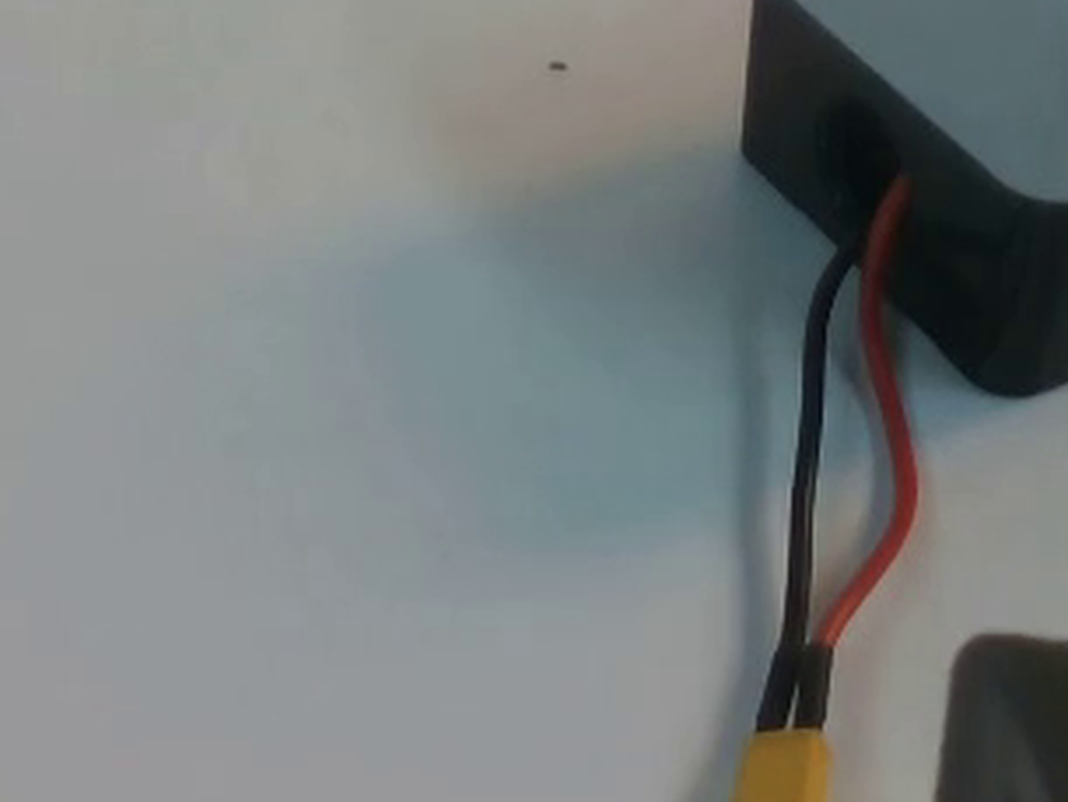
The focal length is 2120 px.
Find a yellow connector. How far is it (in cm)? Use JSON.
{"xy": [782, 796], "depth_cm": 24.3}
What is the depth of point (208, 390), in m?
0.311
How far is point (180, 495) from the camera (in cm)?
29.5
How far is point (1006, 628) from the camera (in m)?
0.264
